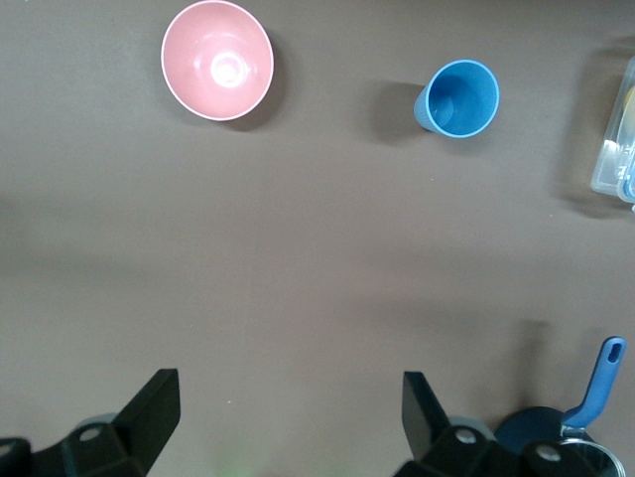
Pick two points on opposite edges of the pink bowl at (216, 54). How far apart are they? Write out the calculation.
Physical size ≈ 13.6 cm
Opposite edges: (177, 99), (256, 19)
Size in pixels = √((256 − 177)² + (99 − 19)²) = 112 px
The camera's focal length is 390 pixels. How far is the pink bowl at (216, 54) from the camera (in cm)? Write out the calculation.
Distance = focal length × physical size / size in pixels = 390 × 13.6 / 112 = 47.4 cm
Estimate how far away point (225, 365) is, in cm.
61.3
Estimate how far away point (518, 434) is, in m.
0.604
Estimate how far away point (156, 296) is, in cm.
58.5
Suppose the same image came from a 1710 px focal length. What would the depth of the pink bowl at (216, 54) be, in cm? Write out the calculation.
Distance = focal length × physical size / size in pixels = 1710 × 13.6 / 112 = 207.6 cm
